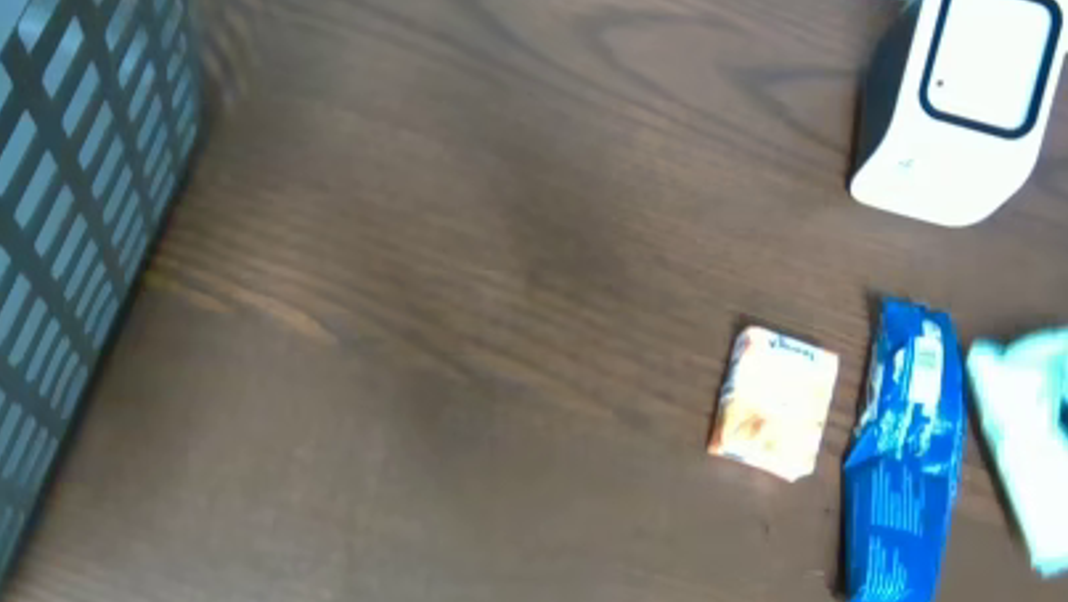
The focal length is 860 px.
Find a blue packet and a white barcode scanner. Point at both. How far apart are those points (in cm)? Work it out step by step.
Blue packet: at (910, 433), depth ≈ 47.2 cm
White barcode scanner: at (958, 91), depth ≈ 48.3 cm
Difference across the image ≈ 19.6 cm
Depth difference = 48.3 - 47.2 = 1.1 cm
Straight-line distance = √(difference across the image² + depth difference²) = √(19.6² + 1.1²) = 19.6 cm
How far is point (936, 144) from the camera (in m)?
0.483
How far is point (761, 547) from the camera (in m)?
0.475
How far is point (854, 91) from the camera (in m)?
0.562
